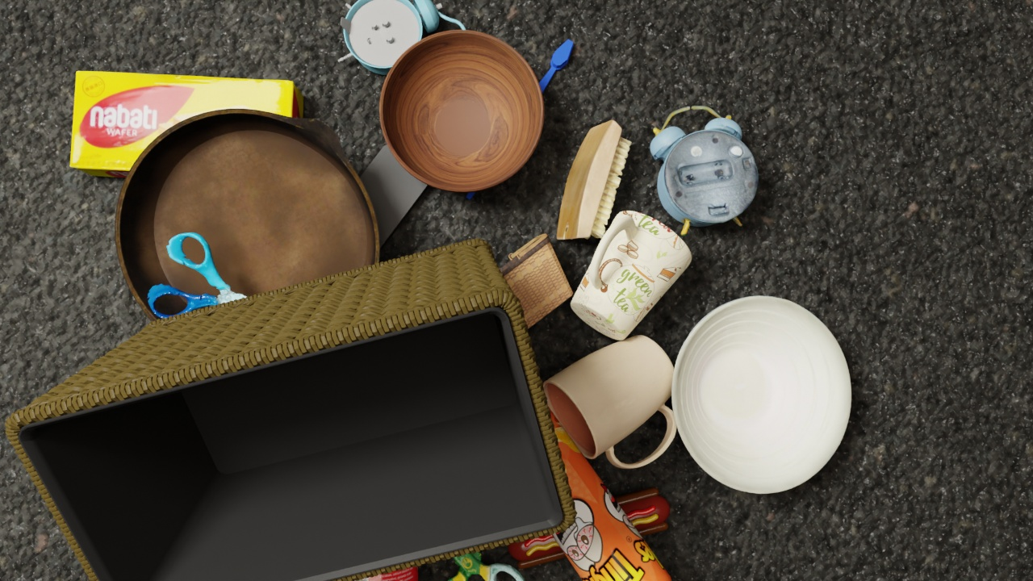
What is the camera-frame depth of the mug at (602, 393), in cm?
67.3
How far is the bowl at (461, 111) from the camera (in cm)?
69.4
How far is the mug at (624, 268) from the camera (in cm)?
66.1
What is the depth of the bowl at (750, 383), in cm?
68.8
